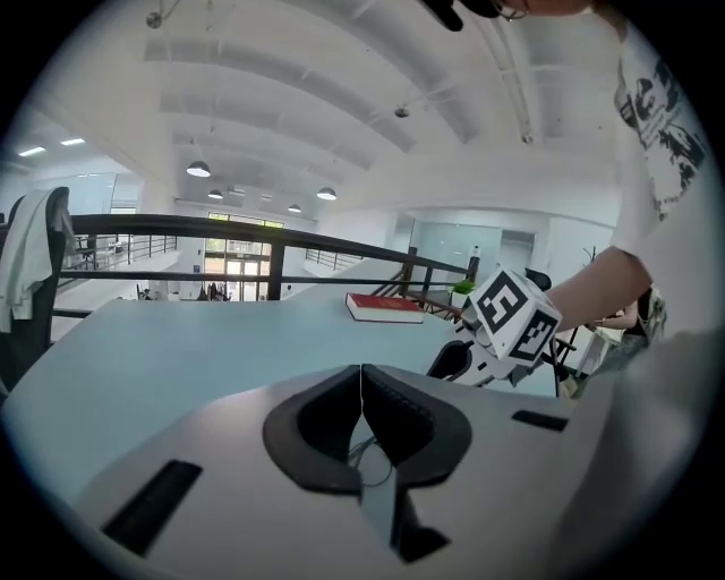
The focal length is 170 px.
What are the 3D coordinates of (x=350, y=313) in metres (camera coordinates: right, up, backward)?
(-0.038, -0.106, -0.625)

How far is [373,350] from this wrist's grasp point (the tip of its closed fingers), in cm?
31.3

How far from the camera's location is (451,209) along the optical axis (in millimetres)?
3478

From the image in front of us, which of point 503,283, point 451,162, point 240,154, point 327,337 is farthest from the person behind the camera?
point 240,154

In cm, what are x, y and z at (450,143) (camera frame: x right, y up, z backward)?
(214.9, 340.2, -310.8)

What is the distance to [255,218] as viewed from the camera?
604.2cm

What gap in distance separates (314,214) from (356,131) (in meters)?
3.802

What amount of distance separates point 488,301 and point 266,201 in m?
7.773

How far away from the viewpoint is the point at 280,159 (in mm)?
4508

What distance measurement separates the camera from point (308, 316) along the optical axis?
0.530 meters

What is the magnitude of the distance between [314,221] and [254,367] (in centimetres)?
728.0

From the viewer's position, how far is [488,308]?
157mm

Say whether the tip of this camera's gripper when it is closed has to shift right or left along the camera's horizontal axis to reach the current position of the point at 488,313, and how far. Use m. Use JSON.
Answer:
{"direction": "right", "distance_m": 0.128}

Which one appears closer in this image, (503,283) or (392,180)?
(503,283)

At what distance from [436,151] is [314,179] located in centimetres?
429.7

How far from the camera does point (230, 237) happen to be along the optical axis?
608mm

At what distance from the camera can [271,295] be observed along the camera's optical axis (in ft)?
2.489

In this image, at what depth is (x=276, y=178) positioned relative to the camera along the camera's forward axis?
17.632 feet

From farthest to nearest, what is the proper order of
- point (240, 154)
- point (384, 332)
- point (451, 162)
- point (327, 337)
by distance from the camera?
point (240, 154), point (451, 162), point (384, 332), point (327, 337)

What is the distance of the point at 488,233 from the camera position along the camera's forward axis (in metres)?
4.371

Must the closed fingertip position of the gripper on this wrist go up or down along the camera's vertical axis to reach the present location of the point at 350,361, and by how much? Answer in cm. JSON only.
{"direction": "down", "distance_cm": 11.1}

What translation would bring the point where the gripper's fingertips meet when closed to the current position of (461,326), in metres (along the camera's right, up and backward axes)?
(0.135, -0.006, -0.107)

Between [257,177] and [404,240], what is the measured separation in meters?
5.936

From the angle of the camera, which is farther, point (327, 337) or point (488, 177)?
point (488, 177)

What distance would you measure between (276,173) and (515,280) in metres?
7.207

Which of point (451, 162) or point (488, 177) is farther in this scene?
point (451, 162)

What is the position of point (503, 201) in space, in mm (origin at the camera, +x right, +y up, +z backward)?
(2765, 1624, -2532)
